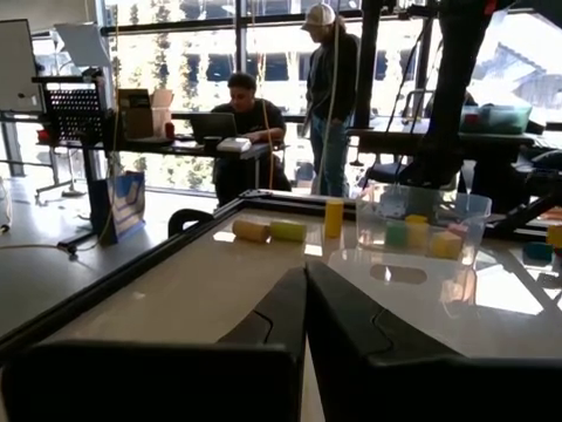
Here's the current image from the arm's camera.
1. What's the z-distance of the spot at pixel column 143, row 276 from the camera?
1.7 feet
2. Depth of the spot at pixel column 344, row 65 from the viewer?
8.8 feet
3. Which one is more distant from the lens: the spot at pixel column 327, row 103 or the spot at pixel column 191, row 40?
the spot at pixel column 191, row 40
